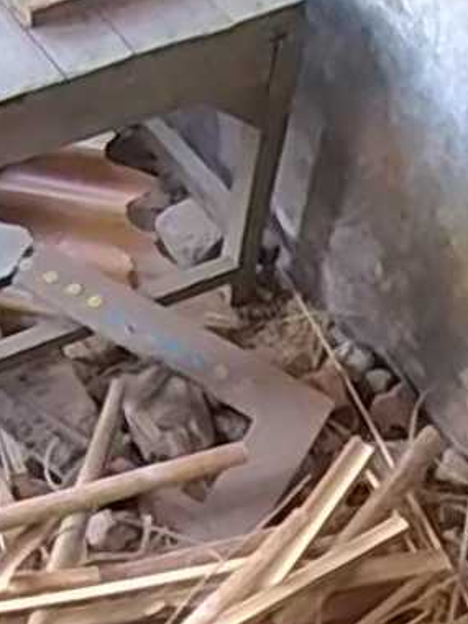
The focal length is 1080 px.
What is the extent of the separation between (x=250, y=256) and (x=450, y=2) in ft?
1.39

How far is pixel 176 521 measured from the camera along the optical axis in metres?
1.07

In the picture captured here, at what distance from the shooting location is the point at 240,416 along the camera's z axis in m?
1.17

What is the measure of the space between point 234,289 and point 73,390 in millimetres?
273

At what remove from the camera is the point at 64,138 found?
3.087ft

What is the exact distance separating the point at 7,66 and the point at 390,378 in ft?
1.83

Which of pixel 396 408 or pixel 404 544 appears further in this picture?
pixel 396 408

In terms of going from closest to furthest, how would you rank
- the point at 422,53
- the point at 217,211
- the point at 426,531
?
the point at 422,53, the point at 426,531, the point at 217,211

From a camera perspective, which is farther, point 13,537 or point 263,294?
point 263,294

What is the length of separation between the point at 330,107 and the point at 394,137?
97mm

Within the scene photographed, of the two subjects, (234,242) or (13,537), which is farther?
(234,242)

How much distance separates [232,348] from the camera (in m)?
1.21

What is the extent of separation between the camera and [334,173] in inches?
46.43

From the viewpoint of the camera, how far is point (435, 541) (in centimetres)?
107.6

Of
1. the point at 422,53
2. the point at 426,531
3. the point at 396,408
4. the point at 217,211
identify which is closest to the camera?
the point at 422,53

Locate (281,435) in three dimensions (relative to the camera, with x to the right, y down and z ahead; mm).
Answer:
(49, 130, 1131)

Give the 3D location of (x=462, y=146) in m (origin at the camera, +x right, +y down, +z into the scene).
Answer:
(0.202, -0.146, 0.991)

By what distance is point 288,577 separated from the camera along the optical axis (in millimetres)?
994

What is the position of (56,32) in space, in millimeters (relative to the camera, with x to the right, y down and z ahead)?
(-153, -240, 935)

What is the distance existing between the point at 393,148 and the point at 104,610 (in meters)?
0.53

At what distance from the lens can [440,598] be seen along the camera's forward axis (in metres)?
1.03

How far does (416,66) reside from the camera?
99.0 centimetres

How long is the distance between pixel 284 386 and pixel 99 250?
12.52 inches
